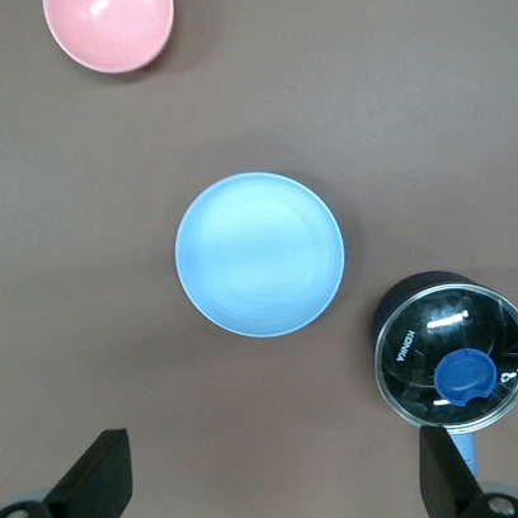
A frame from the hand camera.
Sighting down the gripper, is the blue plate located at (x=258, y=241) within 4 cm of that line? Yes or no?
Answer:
no
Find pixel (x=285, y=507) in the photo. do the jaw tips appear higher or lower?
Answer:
higher
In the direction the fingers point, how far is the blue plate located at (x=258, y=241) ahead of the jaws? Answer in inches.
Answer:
around 17.3 in
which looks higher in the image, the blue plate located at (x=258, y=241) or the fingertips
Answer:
the blue plate located at (x=258, y=241)
